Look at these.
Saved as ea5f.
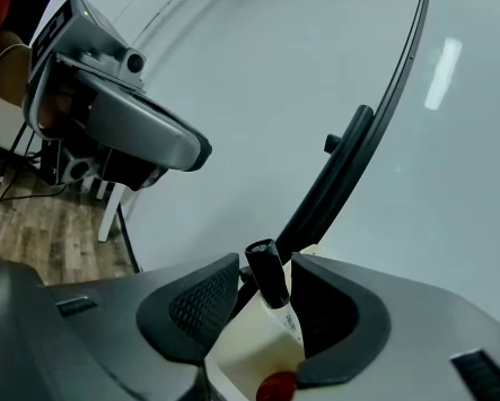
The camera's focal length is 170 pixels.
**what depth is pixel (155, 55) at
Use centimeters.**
93.4 cm

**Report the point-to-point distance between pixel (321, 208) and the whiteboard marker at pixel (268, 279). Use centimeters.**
9.7 cm

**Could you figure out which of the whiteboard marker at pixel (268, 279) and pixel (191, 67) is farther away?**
Pixel (191, 67)

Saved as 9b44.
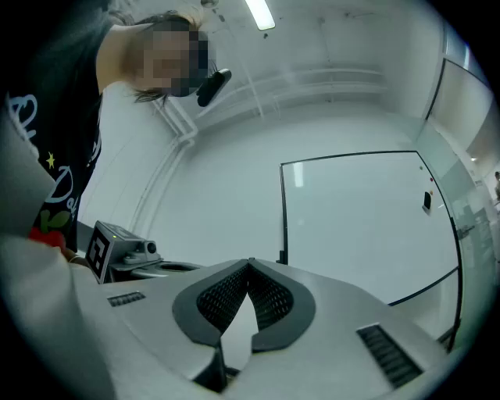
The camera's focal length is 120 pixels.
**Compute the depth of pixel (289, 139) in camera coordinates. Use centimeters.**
132.8 cm

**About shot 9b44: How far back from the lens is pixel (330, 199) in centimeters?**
54.2 cm

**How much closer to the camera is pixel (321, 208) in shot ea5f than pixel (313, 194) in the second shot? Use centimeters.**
41.6 cm

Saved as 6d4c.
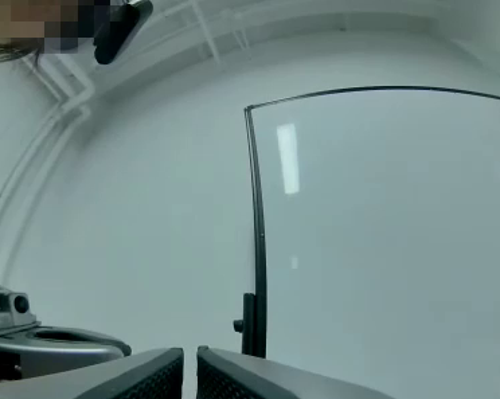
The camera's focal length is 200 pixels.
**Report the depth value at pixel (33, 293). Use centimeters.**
70.2 cm

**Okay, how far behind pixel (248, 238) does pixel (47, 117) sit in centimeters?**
41.8 cm

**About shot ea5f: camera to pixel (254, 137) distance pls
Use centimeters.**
63.1 cm

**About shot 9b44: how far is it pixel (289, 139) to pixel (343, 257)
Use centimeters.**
136.0 cm

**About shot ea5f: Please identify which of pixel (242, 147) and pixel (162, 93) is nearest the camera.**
Pixel (242, 147)

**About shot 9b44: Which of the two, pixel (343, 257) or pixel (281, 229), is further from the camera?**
Pixel (281, 229)

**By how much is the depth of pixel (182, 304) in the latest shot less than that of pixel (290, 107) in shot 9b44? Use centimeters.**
114.8 cm

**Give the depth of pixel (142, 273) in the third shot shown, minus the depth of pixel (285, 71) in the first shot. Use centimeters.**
12.5 cm

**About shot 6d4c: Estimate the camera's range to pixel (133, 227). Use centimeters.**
86.2 cm

